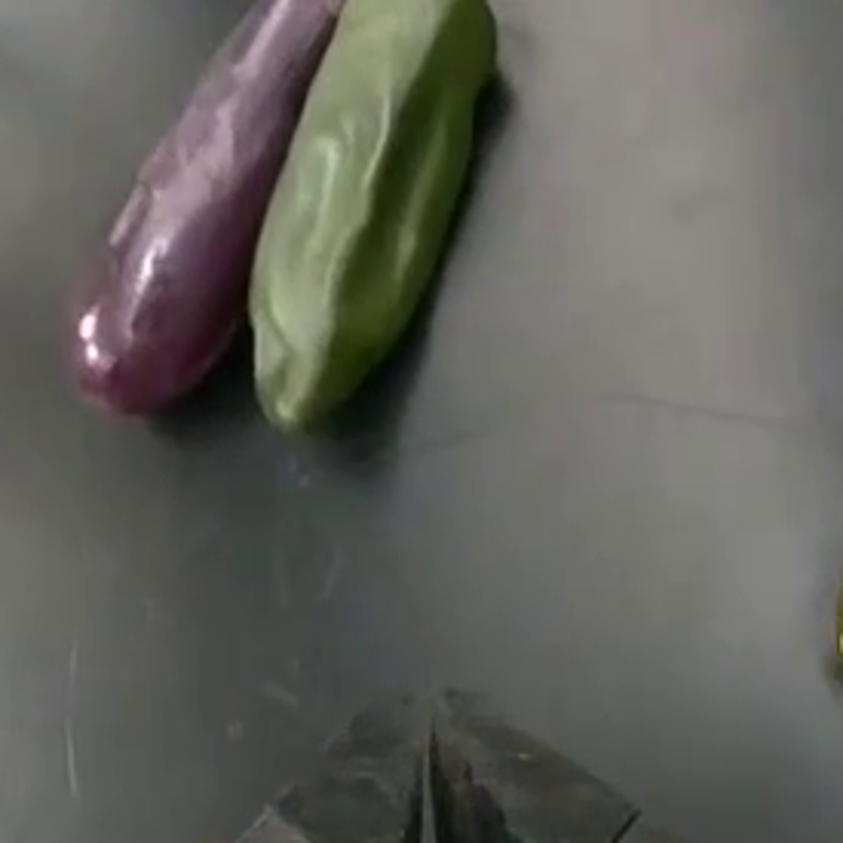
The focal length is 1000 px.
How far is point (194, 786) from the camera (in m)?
0.258
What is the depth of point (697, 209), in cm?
24.0
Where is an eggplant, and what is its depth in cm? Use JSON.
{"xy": [164, 295], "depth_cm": 25.0}
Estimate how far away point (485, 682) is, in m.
0.235
